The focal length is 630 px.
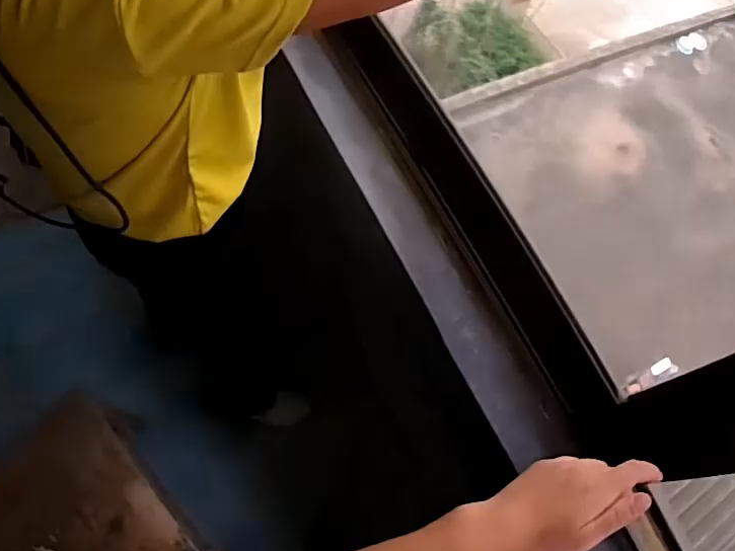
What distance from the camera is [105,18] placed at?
1.202 ft

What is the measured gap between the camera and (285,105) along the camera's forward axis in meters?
1.08

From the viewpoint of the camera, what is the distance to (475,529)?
41.8 centimetres

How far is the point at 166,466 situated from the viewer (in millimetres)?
1437

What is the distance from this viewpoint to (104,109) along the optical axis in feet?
1.53

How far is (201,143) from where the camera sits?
2.035 feet

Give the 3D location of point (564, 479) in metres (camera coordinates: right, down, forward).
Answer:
(0.144, 0.153, 0.432)

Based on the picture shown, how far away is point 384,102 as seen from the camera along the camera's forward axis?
0.90m

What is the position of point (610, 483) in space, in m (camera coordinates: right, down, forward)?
(0.180, 0.158, 0.425)

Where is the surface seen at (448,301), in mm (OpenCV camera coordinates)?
(108, 34, 830)

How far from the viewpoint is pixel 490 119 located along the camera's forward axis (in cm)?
604.1

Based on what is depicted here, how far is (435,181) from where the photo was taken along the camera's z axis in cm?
86.9
